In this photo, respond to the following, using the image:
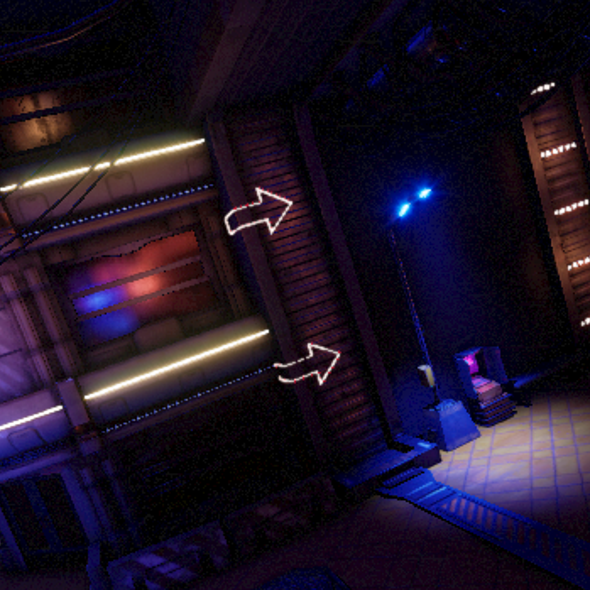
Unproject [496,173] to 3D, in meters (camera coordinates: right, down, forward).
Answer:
(5.67, -3.28, 16.10)

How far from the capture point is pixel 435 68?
11.4 metres

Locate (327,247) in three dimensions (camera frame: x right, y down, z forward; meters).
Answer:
(0.79, -1.07, 13.89)

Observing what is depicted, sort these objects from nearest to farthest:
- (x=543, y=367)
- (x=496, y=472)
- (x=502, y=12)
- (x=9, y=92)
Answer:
1. (x=502, y=12)
2. (x=496, y=472)
3. (x=9, y=92)
4. (x=543, y=367)

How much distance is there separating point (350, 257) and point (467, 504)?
6.50 m

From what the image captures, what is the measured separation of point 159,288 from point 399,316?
250 inches

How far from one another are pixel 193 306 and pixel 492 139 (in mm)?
9622

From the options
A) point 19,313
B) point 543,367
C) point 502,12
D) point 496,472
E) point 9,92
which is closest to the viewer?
point 502,12

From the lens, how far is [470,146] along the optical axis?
15858mm

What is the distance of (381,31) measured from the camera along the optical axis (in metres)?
11.3

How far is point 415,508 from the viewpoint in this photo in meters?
10.7

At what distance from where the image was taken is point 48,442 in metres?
11.6

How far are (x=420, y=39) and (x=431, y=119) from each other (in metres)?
1.96

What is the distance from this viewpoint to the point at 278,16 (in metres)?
9.49

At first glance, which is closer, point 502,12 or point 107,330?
point 502,12

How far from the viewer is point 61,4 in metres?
13.2

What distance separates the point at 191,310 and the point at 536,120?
11214mm

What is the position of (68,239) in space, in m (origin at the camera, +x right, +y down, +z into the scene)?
(-5.14, -1.17, 12.45)

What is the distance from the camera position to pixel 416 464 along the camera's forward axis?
12.4 m

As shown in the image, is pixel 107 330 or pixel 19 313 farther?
pixel 107 330

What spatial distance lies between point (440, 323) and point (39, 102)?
1140 cm

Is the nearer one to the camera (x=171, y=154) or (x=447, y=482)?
(x=447, y=482)

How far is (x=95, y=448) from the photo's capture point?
11720mm
